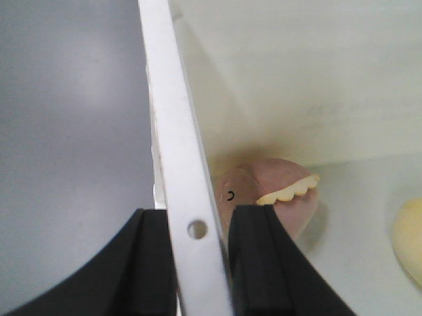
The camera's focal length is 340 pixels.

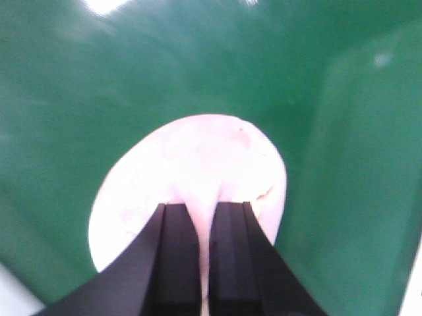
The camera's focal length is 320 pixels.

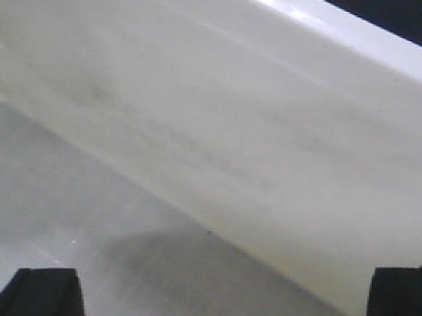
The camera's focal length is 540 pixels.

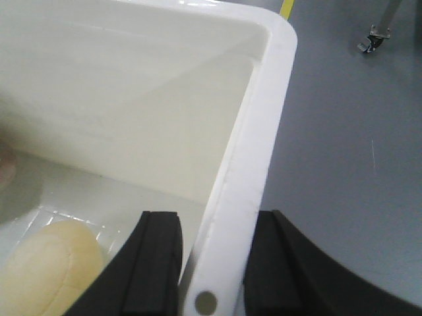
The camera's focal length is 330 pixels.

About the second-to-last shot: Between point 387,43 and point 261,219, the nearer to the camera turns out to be point 387,43.
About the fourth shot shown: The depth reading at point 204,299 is 3.6 inches.
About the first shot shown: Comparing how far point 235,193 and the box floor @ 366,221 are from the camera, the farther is the box floor @ 366,221.
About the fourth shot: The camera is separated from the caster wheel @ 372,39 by 67.8 inches.
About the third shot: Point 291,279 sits 13.0 inches from the camera.
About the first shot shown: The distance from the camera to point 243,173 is 11.8 inches.
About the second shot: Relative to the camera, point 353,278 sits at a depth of 8.1 inches.
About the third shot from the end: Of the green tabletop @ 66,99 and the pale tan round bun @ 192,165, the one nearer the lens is the pale tan round bun.
